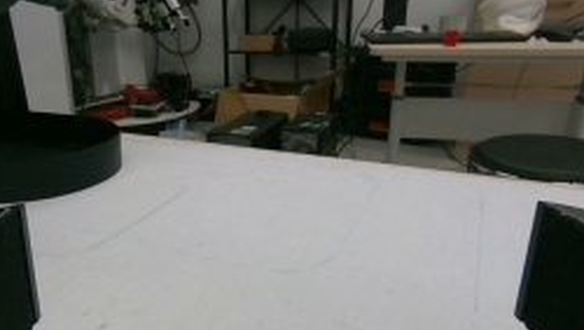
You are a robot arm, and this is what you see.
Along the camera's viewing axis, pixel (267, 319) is 22.4 centimetres out.
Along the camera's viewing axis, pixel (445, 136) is 190.2 centimetres out.
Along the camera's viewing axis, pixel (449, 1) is 293.9 centimetres out.
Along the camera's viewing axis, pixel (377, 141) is 290.2 centimetres out.
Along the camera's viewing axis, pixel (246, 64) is 339.5 centimetres out.
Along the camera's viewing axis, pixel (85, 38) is 293.9 centimetres out.
